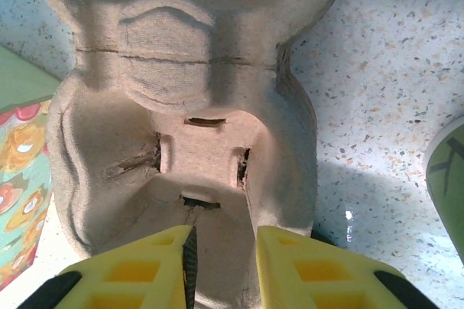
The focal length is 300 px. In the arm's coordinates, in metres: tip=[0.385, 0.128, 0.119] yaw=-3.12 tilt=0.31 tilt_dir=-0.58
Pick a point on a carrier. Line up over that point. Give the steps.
Carrier: at (196, 79)
Where the gripper would land: (246, 186)
Offset right in the picture ≈ -0.012 m
Offset up in the picture ≈ 0.047 m
Picture right, in the arm's axes = (cos(yaw), sin(yaw)) = (cos(-3.12), sin(-3.12)) = (-1.000, -0.022)
Picture up, in the arm's axes = (-sin(yaw), cos(yaw)) = (0.022, -1.000)
Move = offset right × picture right + offset up × picture up = -0.012 × (-1.000, -0.022) + 0.047 × (0.022, -1.000) = (0.013, -0.047) m
New position = tip + move = (0.385, 0.128) + (0.013, -0.047) = (0.398, 0.081) m
Length of the move = √(0.013² + (-0.047)²) = 0.049 m
Already lined up (within 0.02 m)? 0.049 ≥ 0.02, so no
